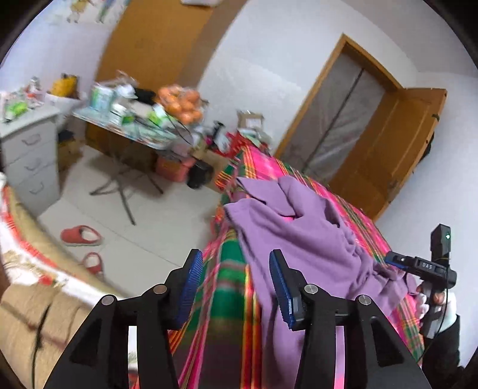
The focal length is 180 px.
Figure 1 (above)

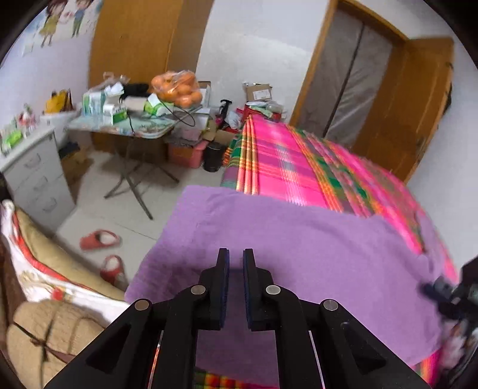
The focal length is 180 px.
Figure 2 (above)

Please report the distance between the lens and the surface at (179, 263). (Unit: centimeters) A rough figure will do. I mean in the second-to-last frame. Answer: About 95 centimeters
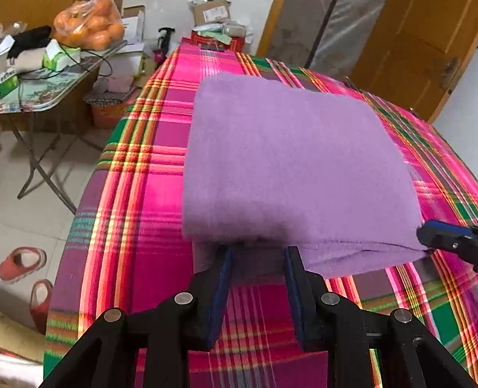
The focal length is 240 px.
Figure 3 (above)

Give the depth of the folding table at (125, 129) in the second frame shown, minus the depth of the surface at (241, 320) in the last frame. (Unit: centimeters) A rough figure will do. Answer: 46 centimeters
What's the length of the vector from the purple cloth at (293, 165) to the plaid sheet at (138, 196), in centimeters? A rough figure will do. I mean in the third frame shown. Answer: About 11 centimeters
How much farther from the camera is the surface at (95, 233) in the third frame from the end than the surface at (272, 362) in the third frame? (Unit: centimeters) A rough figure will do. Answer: 67 centimeters
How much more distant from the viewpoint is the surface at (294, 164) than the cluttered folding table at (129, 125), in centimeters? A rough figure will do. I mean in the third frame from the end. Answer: About 139 centimeters
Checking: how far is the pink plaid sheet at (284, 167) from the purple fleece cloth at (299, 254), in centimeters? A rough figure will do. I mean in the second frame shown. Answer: About 18 centimeters
